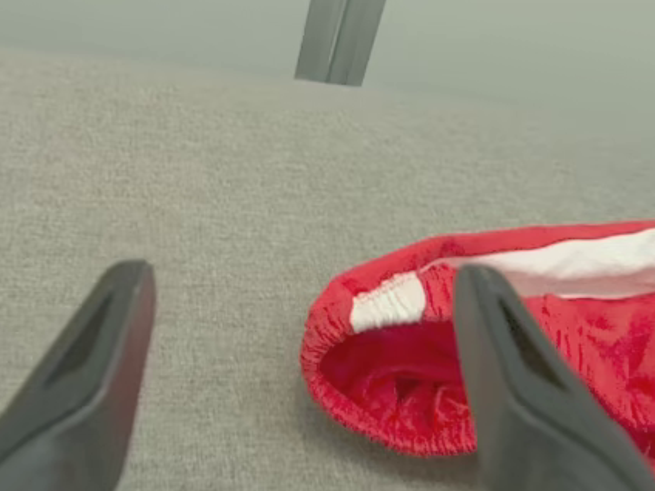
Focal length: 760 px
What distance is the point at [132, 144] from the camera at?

34.3 cm

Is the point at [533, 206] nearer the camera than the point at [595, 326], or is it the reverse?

the point at [595, 326]

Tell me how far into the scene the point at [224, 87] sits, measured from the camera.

43.2 cm

